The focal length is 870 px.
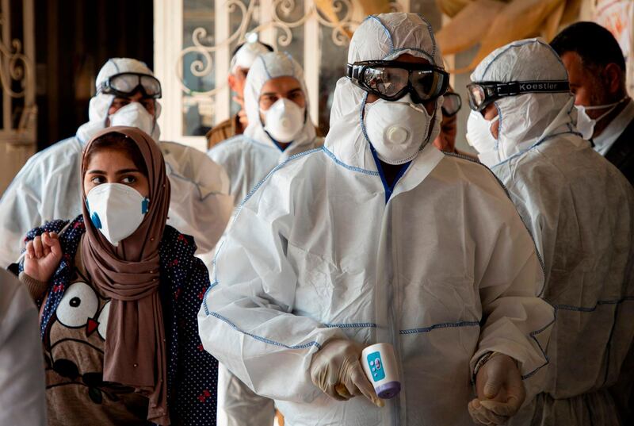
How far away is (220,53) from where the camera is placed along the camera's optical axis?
6.71 m

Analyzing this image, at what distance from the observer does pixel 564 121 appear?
2.54 metres

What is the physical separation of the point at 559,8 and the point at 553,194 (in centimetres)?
442

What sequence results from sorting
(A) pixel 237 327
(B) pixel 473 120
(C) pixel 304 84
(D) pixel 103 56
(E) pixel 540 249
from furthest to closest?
(D) pixel 103 56, (C) pixel 304 84, (B) pixel 473 120, (E) pixel 540 249, (A) pixel 237 327

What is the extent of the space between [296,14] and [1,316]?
18.9 feet

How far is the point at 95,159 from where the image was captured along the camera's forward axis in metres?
2.43

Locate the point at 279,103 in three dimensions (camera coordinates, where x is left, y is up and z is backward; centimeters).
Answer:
(18, 52, -411)

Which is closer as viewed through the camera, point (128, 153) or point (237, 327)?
point (237, 327)

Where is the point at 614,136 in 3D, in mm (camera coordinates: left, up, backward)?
(-1115, 288, -3270)

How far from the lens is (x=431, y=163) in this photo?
189 cm

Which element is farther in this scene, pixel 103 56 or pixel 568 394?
pixel 103 56

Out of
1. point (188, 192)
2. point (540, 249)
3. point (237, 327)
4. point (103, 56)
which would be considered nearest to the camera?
point (237, 327)

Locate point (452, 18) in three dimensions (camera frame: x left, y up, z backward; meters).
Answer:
(-1.03, 1.47, -6.59)

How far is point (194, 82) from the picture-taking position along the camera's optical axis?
6707mm

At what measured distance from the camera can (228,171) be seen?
4.29 metres

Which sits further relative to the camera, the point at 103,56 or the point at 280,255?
the point at 103,56

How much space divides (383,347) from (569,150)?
1.09 m

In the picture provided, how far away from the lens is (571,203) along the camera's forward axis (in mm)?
2424

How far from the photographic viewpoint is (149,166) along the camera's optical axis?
2457mm

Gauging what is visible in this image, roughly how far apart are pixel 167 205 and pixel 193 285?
27 centimetres

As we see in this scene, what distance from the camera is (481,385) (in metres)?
1.79

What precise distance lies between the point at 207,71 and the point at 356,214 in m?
5.02

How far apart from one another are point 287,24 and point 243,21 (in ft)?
1.10
